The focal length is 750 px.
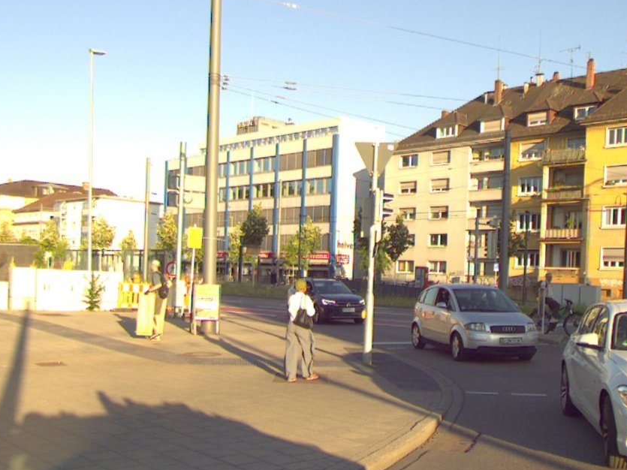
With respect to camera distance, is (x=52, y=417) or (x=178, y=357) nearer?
(x=52, y=417)

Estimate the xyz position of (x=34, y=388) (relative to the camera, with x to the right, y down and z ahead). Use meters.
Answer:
(-3.65, 1.93, 9.60)

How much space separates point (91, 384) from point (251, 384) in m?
2.22

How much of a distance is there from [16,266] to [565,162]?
52.8 meters

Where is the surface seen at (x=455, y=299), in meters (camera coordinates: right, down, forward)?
(2.98, 1.32, 15.60)

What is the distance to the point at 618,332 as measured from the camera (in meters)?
8.46

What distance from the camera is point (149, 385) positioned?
10240 mm

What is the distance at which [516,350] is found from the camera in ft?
48.0

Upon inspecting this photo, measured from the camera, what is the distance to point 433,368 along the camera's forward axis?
43.6ft

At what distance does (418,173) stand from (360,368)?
6842 cm

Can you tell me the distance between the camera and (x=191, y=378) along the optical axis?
11.0m

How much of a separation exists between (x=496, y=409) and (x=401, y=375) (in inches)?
128

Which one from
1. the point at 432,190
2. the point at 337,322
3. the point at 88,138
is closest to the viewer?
the point at 337,322

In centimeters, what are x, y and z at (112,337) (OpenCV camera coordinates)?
(-456, 223, 1668)

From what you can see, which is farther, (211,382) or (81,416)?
(211,382)

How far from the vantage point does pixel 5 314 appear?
21170 millimetres

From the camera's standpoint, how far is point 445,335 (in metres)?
15.8

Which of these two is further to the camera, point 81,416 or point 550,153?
point 550,153

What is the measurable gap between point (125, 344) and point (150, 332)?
3.50 ft

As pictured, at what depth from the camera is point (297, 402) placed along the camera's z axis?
904 centimetres

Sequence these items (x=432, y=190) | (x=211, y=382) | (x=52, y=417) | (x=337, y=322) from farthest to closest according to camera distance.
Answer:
(x=432, y=190)
(x=337, y=322)
(x=211, y=382)
(x=52, y=417)

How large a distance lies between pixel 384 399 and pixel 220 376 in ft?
9.90

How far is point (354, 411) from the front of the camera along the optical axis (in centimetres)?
841
